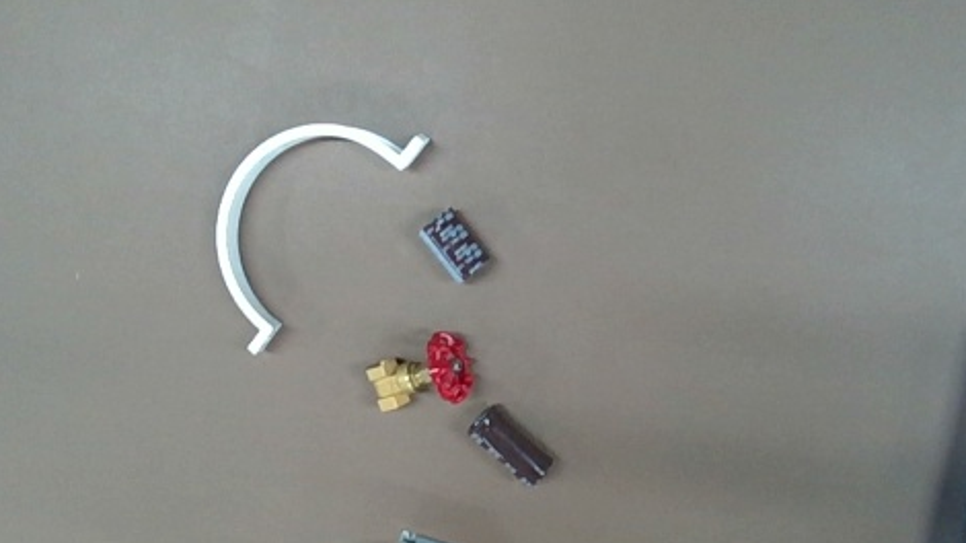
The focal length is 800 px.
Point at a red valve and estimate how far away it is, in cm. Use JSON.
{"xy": [444, 350], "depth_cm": 55.6}
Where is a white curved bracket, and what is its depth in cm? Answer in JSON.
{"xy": [399, 157], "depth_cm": 54.8}
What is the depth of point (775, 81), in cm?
53.8
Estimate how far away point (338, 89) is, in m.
0.566
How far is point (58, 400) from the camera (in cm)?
63.5
